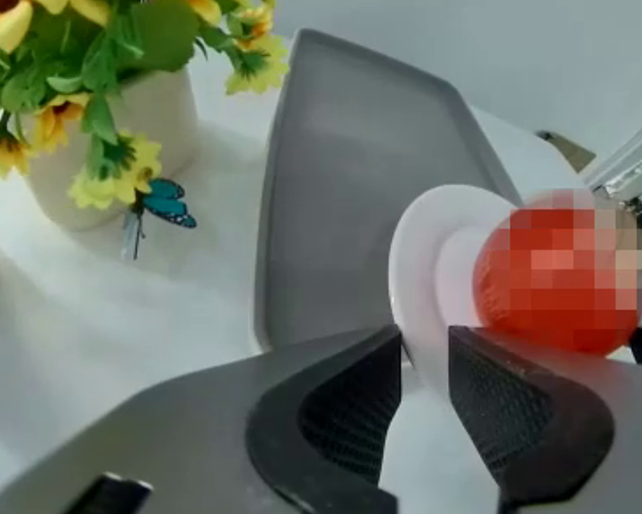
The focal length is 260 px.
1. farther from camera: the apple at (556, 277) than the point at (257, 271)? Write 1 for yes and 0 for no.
0
